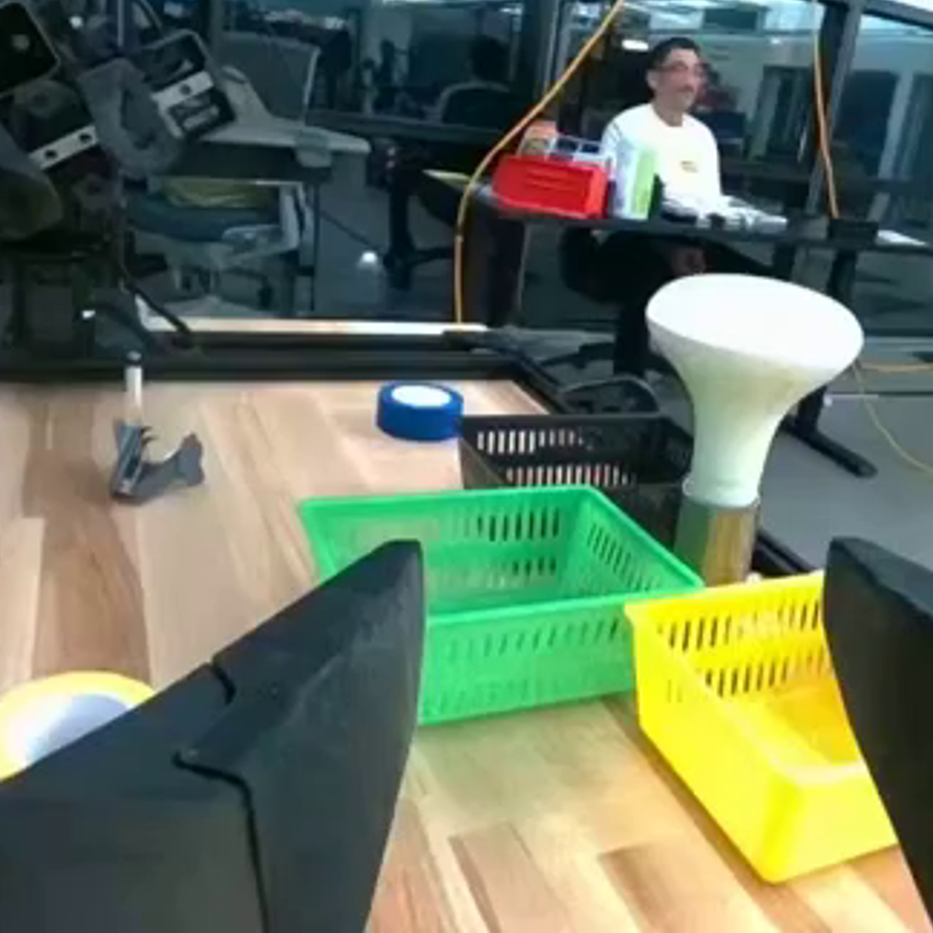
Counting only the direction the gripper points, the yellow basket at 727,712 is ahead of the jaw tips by 17.3 cm.
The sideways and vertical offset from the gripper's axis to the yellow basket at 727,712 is 4.9 cm to the right and 15.5 cm down.
